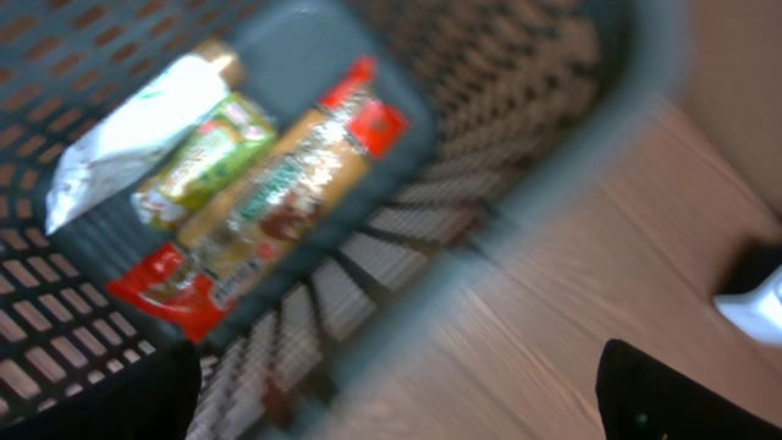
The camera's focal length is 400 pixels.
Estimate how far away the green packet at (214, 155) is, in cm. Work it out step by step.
Physical span ≈ 14.1 cm
Edges: (147, 223), (259, 110)
Span in pixels = sqrt((259 - 147)^2 + (223 - 110)^2) = 159 px
Depth = focal length * physical span / span in pixels = 400 * 14.1 / 159 = 35.5 cm
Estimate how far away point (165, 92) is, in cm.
34.3
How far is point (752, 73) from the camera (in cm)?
45.2
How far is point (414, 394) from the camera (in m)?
0.449
